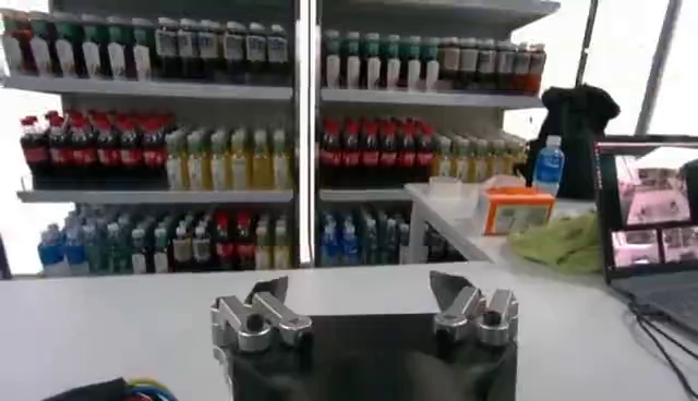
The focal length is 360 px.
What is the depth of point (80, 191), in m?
1.180
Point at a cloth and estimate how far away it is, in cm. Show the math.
Position in the image: (561, 244)
Edge pixels: (551, 220), (559, 270)
Apparent size = √((559 − 551)² + (270 − 220)²) = 51 px
True size ≈ 9.8 cm
Depth = focal length × true size ÷ apparent size = 360 × 9.8 ÷ 51 = 69.2 cm
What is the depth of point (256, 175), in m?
1.299
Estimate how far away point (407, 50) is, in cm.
128.8
